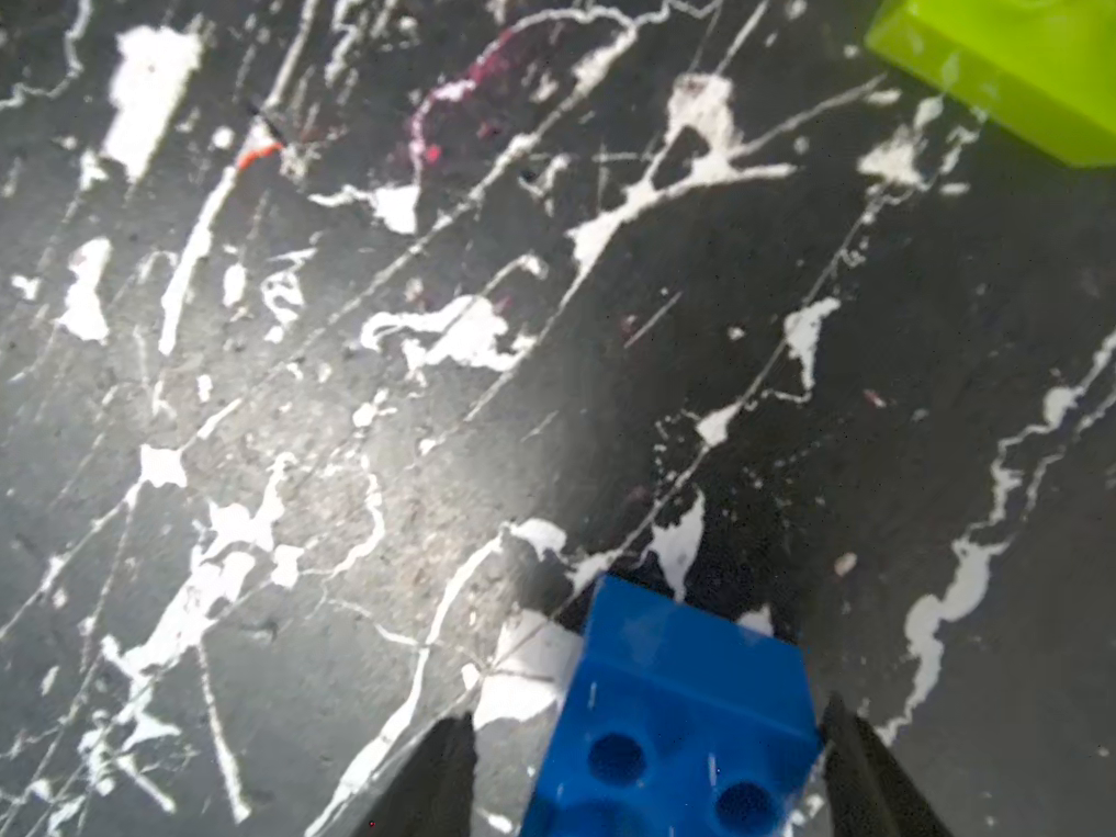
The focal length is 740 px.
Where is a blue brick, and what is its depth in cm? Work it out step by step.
Pixel: (680, 756)
Edges: (555, 727), (785, 816)
Apparent size = √((785 − 555)² + (816 − 727)²) = 247 px
True size ≈ 2.9 cm
Distance from the camera = focal length × true size ÷ apparent size = 740 × 2.9 ÷ 247 = 8.7 cm
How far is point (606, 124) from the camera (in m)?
0.096
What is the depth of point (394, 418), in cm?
10.4
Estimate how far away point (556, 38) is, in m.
0.094
